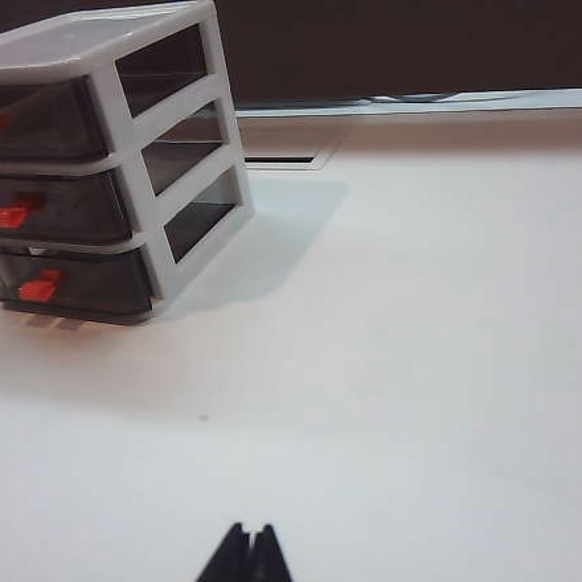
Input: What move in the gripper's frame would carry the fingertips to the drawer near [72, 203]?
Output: 125 millimeters to the left, 37 millimeters down, 246 millimeters forward
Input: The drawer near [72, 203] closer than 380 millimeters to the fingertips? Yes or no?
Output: yes
